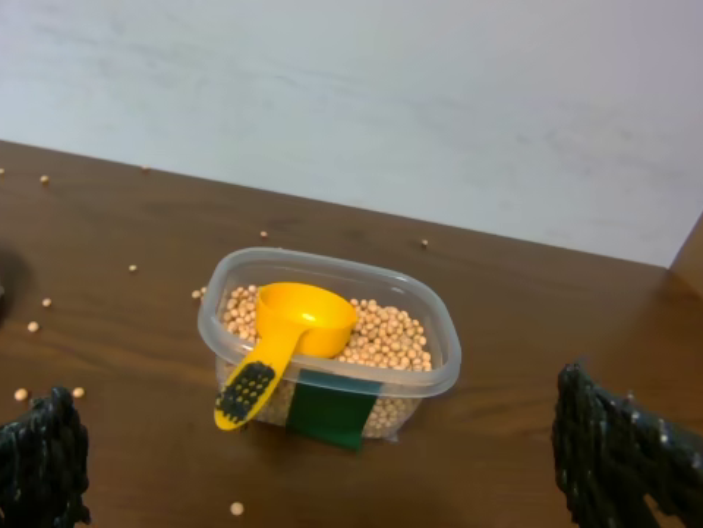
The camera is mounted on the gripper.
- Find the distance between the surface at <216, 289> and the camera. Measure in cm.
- 28.7 cm
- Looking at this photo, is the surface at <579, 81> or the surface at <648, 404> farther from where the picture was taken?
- the surface at <579, 81>
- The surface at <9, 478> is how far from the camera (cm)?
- 6.7 cm
